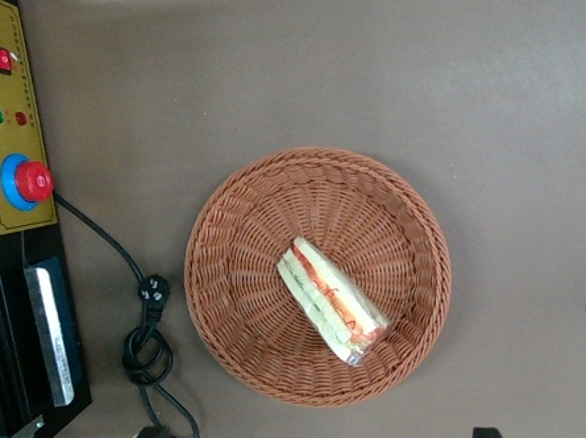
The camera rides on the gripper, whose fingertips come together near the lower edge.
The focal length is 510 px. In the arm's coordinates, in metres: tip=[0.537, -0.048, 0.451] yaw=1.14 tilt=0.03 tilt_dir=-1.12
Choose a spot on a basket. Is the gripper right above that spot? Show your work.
Basket: at (356, 211)
Spot straight below the gripper: (358, 245)
Offset right in the image ≈ -0.003 m
Offset up in the image ≈ 0.039 m
Image right, in the arm's axes = (cos(yaw), sin(yaw)) = (cos(1.14), sin(1.14)) = (0.418, 0.909)
Image up, in the arm's axes = (-sin(yaw), cos(yaw)) = (-0.909, 0.418)
Move = offset right × image right + offset up × image up = -0.003 × (0.418, 0.909) + 0.039 × (-0.909, 0.418) = (-0.037, 0.014) m
Target = tip + move = (0.537, -0.048) + (-0.037, 0.014) = (0.500, -0.034) m
Length of the move = √((-0.037)² + 0.014²) = 0.040 m
Lined up (within 0.02 m)? 0.040 ≥ 0.02, so no
